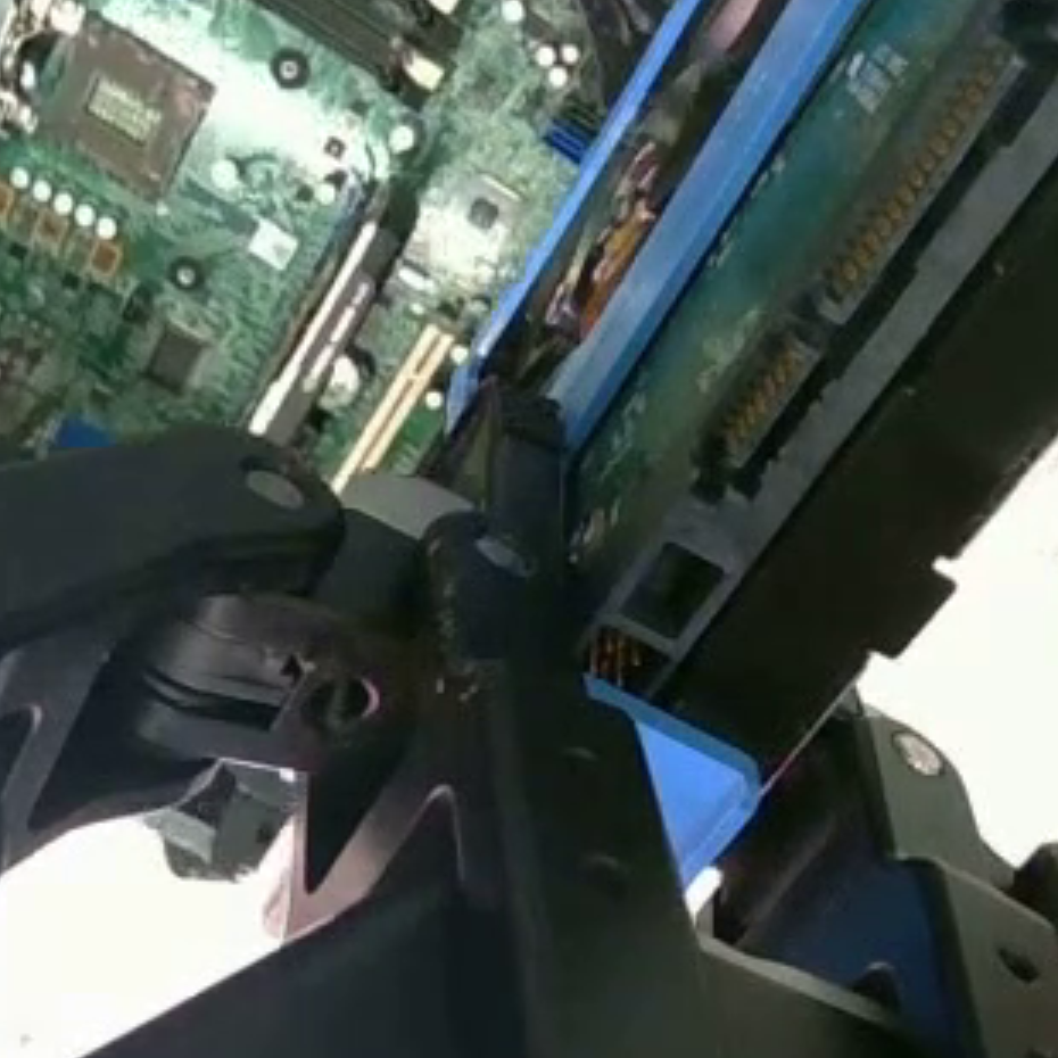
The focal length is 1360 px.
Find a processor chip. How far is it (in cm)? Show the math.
Location: (124, 107)
Opposite edges: (64, 72), (187, 146)
Apparent span = sqrt((187 - 64)^2 + (146 - 72)^2) = 144 px
Actual span: about 4.1 cm
Depth = focal length * actual span / apparent span = 1360 * 4.1 / 144 = 38.7 cm
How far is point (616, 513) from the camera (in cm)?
12.3
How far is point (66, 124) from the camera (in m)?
0.41
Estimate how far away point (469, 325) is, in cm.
44.3
